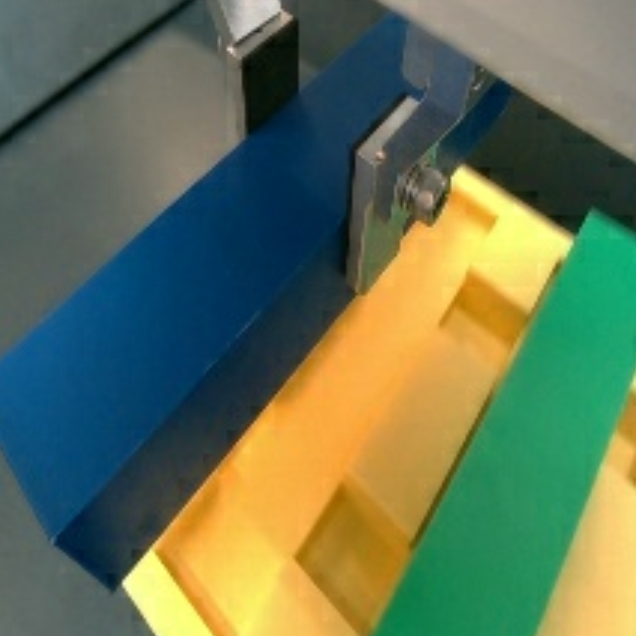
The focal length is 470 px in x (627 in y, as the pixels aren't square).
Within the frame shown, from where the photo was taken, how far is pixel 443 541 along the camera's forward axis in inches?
5.96

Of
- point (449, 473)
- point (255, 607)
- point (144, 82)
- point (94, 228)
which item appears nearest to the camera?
point (255, 607)

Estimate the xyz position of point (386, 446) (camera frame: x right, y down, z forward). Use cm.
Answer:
(2.8, 4.0, 19.5)

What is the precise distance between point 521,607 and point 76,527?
12.6 cm

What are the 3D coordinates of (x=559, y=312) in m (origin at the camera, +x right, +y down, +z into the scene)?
(0.097, -0.002, 0.192)

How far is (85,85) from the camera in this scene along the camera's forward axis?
380 mm

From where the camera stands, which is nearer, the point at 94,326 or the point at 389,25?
the point at 94,326

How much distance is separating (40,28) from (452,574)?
0.418 meters

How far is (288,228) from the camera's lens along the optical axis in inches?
4.67

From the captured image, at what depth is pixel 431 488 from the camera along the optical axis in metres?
0.187

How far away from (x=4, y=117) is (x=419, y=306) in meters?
0.337

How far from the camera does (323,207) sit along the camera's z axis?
121 millimetres

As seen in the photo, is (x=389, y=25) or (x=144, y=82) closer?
(x=389, y=25)

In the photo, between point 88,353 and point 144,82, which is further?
point 144,82

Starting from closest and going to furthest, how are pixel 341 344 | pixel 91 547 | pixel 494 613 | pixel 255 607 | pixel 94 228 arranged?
1. pixel 91 547
2. pixel 494 613
3. pixel 255 607
4. pixel 341 344
5. pixel 94 228

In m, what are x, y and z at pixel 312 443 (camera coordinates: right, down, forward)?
(-0.003, 0.040, 0.201)

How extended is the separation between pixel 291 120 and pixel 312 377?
0.102 metres

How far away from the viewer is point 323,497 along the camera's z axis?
191mm

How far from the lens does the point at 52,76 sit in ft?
1.204

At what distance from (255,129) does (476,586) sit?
0.404 ft

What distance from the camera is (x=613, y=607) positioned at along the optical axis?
0.560 feet

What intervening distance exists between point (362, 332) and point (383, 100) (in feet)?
0.332

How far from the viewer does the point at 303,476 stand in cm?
19.5
